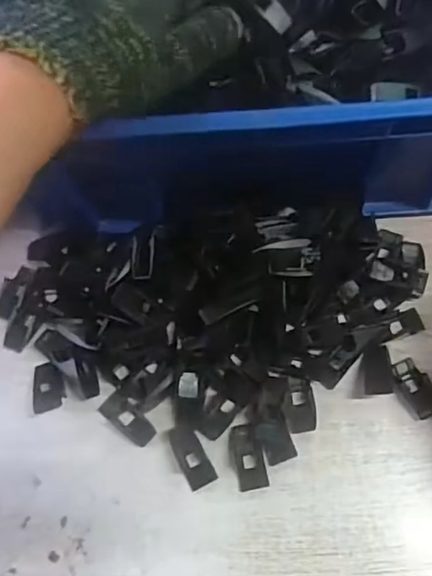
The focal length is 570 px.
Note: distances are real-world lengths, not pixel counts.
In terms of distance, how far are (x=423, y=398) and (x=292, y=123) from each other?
0.195 m

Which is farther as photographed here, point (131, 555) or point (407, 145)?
point (407, 145)

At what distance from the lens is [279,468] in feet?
1.184

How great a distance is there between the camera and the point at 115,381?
15.39 inches

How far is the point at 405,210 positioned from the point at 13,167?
26.6 cm

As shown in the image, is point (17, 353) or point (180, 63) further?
point (17, 353)

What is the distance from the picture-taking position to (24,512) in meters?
0.368

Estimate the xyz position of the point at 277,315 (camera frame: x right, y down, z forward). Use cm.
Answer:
(4.2, 1.9, 37.7)

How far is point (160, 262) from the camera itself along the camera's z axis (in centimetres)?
38.8

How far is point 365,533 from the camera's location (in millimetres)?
342

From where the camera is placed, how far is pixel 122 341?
39.3 cm

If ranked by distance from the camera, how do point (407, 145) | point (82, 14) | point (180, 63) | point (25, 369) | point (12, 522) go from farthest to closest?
point (407, 145)
point (25, 369)
point (12, 522)
point (180, 63)
point (82, 14)

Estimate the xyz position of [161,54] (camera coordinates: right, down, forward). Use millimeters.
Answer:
(-28, -126, 320)

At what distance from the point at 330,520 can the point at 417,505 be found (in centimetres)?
5.6

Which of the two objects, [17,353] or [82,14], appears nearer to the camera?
[82,14]

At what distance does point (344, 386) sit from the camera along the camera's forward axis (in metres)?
0.379

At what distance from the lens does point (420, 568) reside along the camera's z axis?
33.0cm

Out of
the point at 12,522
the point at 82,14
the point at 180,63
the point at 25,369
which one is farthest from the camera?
the point at 25,369

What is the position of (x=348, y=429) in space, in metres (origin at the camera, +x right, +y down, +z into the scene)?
(0.089, 0.095, 0.368)

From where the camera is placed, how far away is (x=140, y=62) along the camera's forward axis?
311mm

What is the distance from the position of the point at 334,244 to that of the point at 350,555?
205 mm

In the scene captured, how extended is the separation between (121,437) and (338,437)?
0.144 meters

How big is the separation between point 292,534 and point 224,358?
120mm
